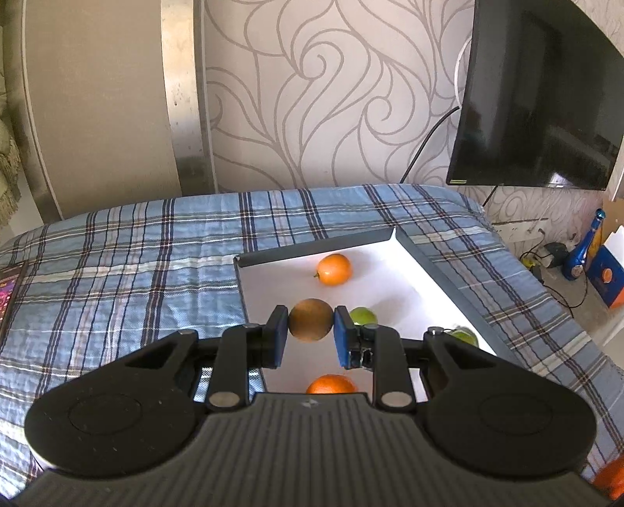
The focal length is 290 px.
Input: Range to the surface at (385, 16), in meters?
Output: 0.388
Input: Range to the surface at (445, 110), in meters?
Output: 0.522
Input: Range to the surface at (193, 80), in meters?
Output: 0.354
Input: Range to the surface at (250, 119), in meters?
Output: 0.471
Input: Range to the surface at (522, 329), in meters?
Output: 0.238
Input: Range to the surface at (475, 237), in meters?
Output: 0.359
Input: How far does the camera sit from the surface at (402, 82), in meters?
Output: 0.473
